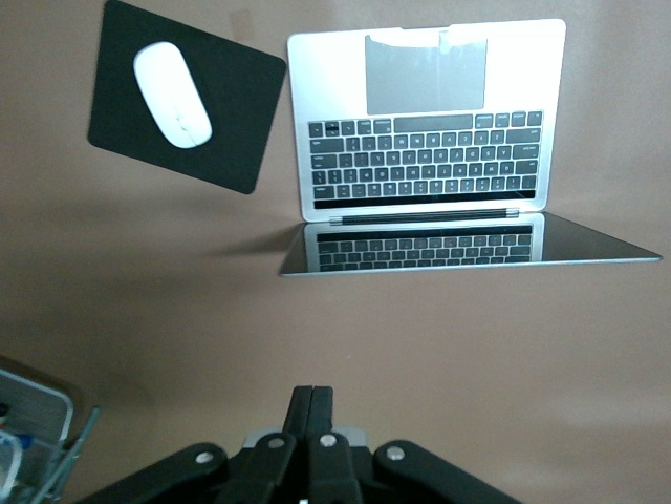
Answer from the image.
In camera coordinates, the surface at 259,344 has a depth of 57.2 cm.
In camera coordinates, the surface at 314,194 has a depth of 49.7 cm.
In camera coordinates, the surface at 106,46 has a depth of 44.9 cm.
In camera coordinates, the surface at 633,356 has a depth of 57.4 cm.
